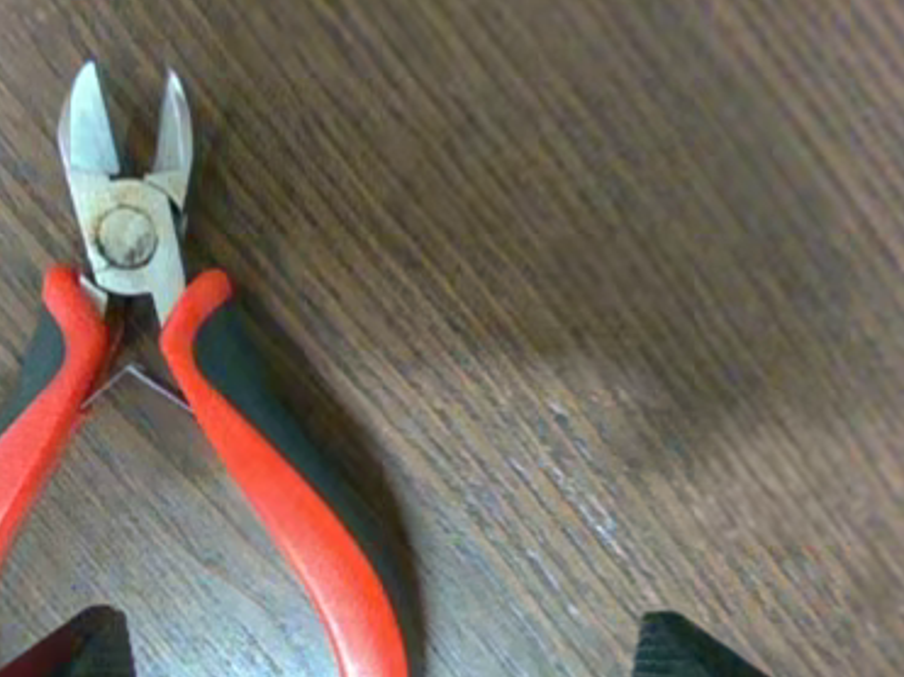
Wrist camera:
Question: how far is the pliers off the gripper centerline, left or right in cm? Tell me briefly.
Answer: About 0.7 cm left, I think.

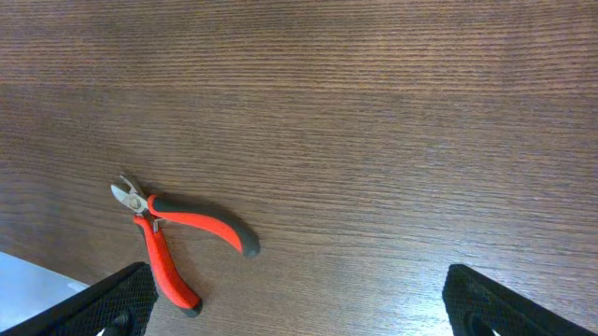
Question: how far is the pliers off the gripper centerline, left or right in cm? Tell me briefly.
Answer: About 9.7 cm left, I think.

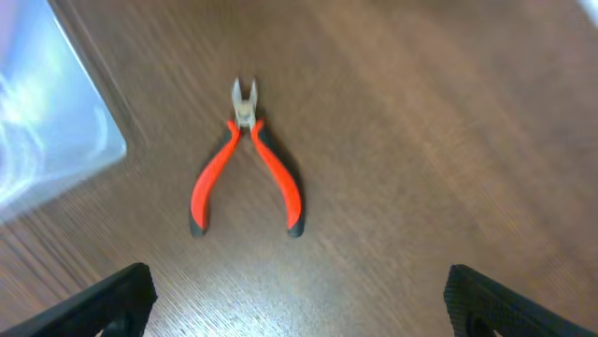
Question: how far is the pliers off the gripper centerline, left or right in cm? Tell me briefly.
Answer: About 1.5 cm left, I think.

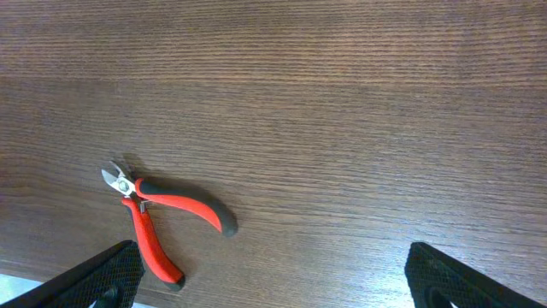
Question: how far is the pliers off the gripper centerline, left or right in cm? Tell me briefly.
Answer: About 9.7 cm left, I think.

